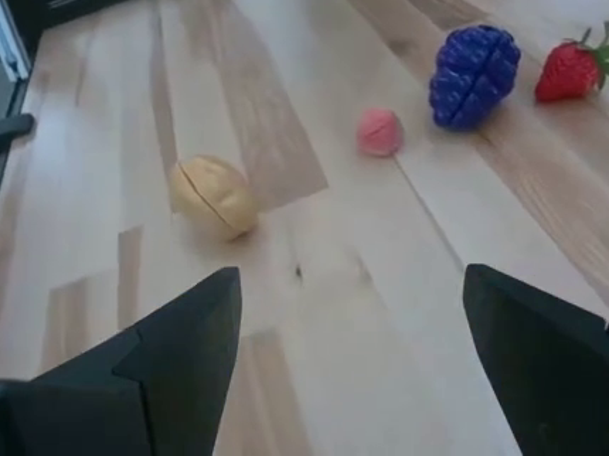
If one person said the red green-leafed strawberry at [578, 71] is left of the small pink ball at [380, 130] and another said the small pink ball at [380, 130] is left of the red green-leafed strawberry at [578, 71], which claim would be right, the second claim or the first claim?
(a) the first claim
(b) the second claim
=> b
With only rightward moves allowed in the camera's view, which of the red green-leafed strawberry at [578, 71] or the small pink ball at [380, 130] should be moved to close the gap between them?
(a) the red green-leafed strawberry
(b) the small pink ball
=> b
